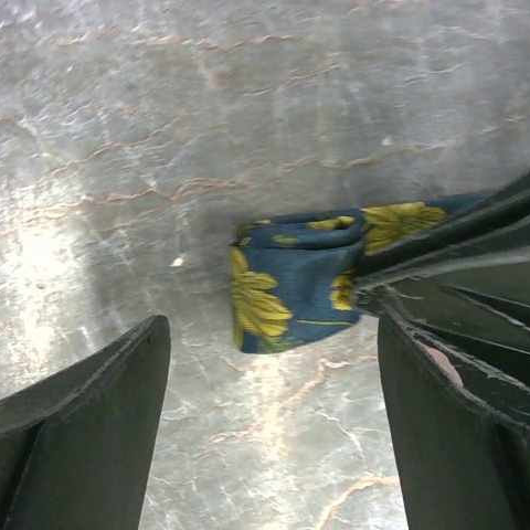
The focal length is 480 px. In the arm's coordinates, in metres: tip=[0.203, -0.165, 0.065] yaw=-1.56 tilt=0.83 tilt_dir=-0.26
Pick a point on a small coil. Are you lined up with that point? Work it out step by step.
Small coil: pixel (289, 287)
Where the gripper would land, going straight down: (256, 314)
Offset right in the picture ≈ 0.012 m
Offset up in the picture ≈ 0.009 m
Picture right, in the arm's axes = (cos(yaw), sin(yaw)) = (cos(-1.56), sin(-1.56)) = (0.011, -1.000)
Picture up, in the arm's axes = (-sin(yaw), cos(yaw)) = (1.000, 0.011)
Move = offset right × picture right + offset up × picture up = 0.012 × (0.011, -1.000) + 0.009 × (1.000, 0.011) = (0.009, -0.012) m
Target = tip + move = (0.203, -0.165) + (0.009, -0.012) = (0.212, -0.177) m
Distance to move = √(0.009² + (-0.012)²) = 0.015 m
Lined up (within 0.02 m)? 0.015 < 0.02, so yes
